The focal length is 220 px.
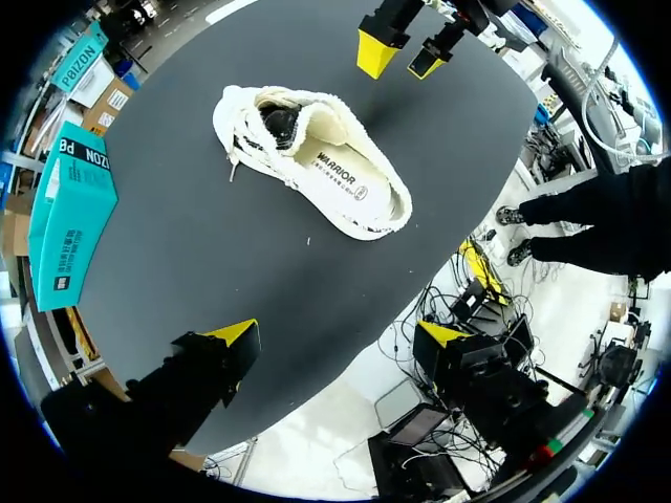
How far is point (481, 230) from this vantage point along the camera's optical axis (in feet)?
3.404

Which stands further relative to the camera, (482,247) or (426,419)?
(482,247)

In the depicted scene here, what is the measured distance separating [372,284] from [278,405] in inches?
8.48

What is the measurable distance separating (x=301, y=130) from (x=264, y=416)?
0.357m

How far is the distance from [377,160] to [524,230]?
57.20 inches

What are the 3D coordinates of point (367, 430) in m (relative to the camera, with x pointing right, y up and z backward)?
(0.176, -1.085, -0.964)

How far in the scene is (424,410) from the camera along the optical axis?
65.7 centimetres

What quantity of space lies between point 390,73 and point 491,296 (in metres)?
1.076

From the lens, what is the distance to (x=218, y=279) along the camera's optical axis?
24.4 centimetres

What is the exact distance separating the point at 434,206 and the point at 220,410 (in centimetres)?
43.0

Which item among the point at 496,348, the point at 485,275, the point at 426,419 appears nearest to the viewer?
the point at 496,348

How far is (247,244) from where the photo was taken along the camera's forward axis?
24.7 cm

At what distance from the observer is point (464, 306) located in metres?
0.917

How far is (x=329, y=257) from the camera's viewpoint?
24.9 cm

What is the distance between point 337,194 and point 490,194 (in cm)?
22.1

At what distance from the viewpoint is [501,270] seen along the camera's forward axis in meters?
1.051

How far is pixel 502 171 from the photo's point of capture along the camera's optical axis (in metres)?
0.259

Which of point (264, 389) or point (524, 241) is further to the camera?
point (524, 241)

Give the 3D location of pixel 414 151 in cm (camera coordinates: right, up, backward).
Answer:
(9.9, 12.2, -25.5)

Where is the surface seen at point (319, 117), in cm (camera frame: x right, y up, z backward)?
(-1.5, 10.5, -16.0)

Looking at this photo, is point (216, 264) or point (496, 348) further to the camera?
point (216, 264)

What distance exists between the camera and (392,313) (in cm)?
25.0

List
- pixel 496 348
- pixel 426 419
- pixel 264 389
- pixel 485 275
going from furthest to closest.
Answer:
pixel 485 275 > pixel 426 419 > pixel 264 389 > pixel 496 348
